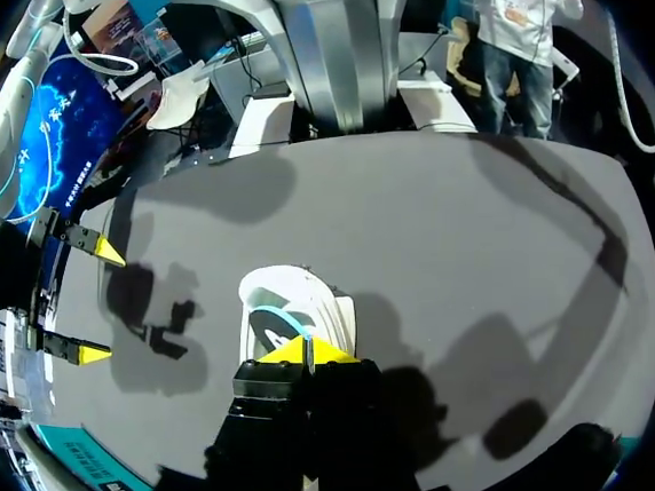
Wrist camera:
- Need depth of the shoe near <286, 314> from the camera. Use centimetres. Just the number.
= 14.6
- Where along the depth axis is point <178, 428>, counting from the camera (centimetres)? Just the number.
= 21.2
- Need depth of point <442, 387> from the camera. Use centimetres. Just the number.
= 19.7
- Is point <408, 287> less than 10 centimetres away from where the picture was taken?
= No
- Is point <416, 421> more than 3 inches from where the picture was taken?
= Yes
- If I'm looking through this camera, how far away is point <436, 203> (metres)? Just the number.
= 0.285
